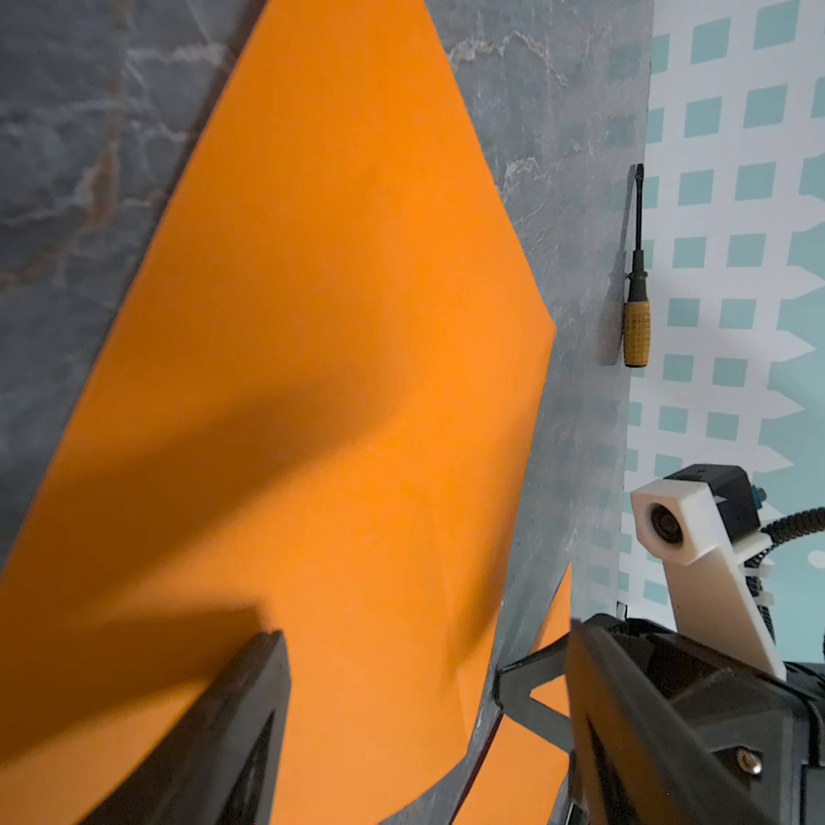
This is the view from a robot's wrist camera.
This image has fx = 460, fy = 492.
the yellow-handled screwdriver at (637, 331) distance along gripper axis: 32.9 centimeters
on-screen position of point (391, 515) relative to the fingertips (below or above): above
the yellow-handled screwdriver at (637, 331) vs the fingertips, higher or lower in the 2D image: higher
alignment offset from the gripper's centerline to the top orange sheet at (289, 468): left 2.7 centimeters; up 3.2 centimeters
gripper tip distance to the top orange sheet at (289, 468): 4.6 centimeters
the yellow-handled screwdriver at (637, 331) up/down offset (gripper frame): down 4.5 centimeters
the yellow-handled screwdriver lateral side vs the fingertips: right
